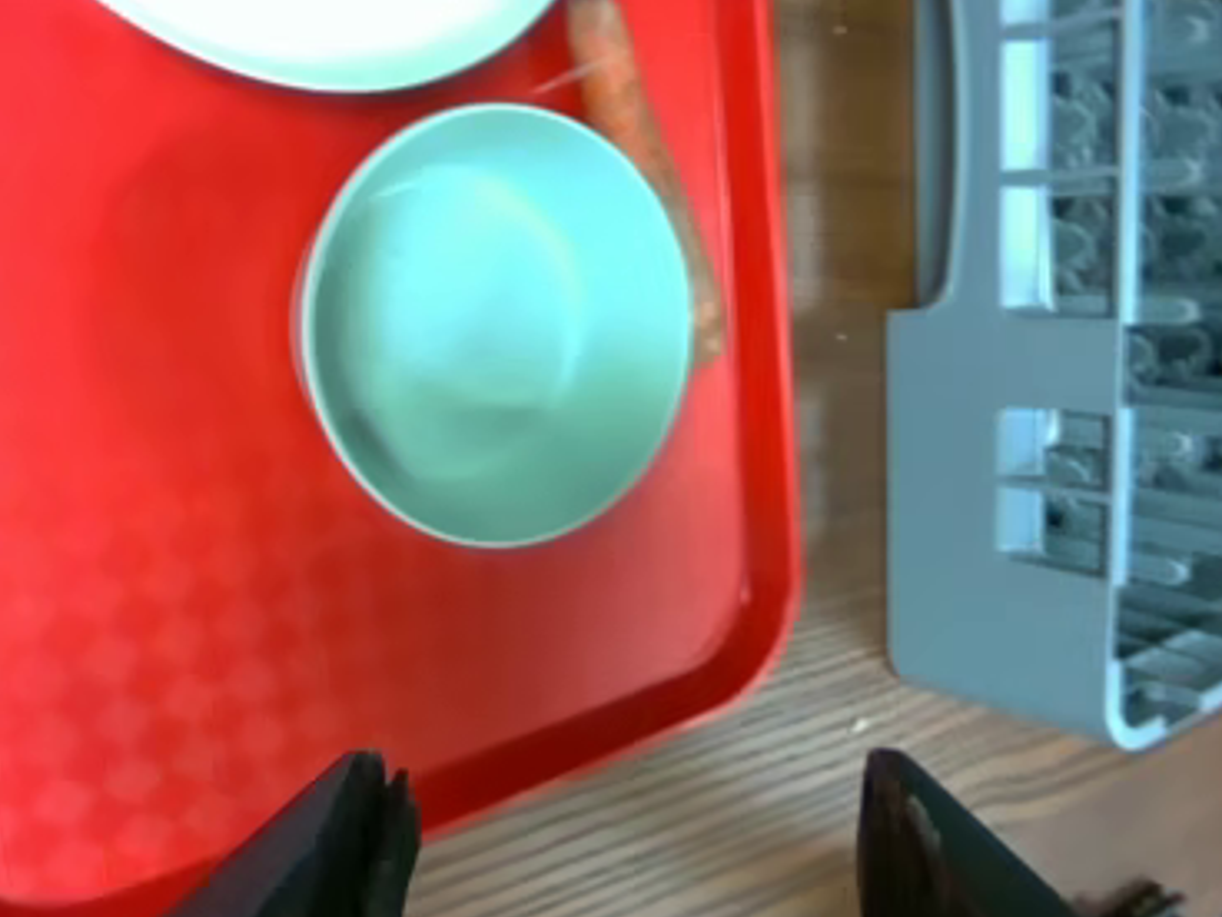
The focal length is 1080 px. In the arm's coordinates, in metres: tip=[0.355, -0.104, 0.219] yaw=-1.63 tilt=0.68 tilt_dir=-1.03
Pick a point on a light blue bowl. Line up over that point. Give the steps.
Light blue bowl: at (496, 294)
Where the gripper would land: (149, 478)
Gap right in the image ≈ 0.102 m
Gap up in the image ≈ 0.051 m
Image right, in the arm's axes = (cos(yaw), sin(yaw)) = (cos(-1.63), sin(-1.63)) = (-0.059, -0.998)
Image up, in the arm's axes = (-sin(yaw), cos(yaw)) = (0.998, -0.059)
Move = gap right × image right + gap up × image up = 0.102 × (-0.059, -0.998) + 0.051 × (0.998, -0.059) = (0.045, -0.105) m
Goal = tip + move = (0.355, -0.104) + (0.045, -0.105) = (0.400, -0.209) m
Length of the move = √(0.045² + (-0.105)²) = 0.114 m
Already lined up (within 0.02 m)? 0.114 ≥ 0.02, so no
